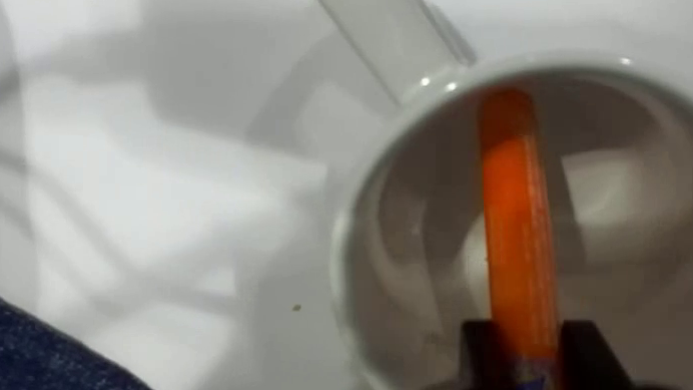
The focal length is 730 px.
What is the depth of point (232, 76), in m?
0.234
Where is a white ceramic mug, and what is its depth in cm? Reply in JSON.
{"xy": [670, 219], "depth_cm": 19.6}
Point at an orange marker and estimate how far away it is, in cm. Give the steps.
Pixel: (514, 190)
Endpoints: (489, 279), (554, 273)
Size in pixels = sqrt((554 - 489)^2 + (279 - 273)^2) = 65 px
Real size ≈ 1.5 cm
Depth = focal length * real size / size in pixels = 730 * 1.5 / 65 = 16.8 cm
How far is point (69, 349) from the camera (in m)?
0.276
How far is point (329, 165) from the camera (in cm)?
24.4
